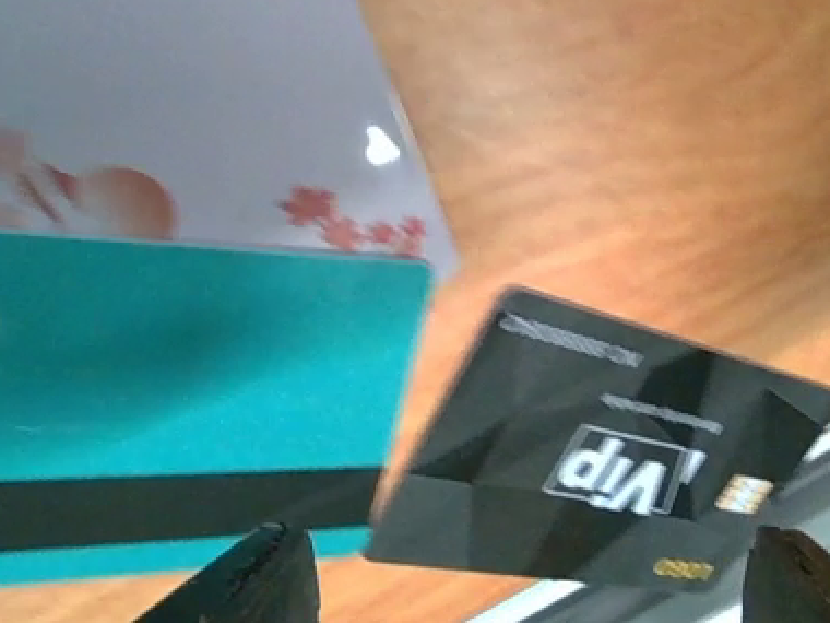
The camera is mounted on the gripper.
**Question:** Suppose the black VIP card at (x=597, y=451) and the teal card at (x=62, y=407) swapped spots. In the image, which side of the black VIP card at (x=597, y=451) would the teal card at (x=62, y=407) then be on: left or right?
**Answer:** Right

**Question:** After a horizontal flip (left swapped with right), which half of the image would the black VIP card at (x=597, y=451) be in, left or right?
**Answer:** Left

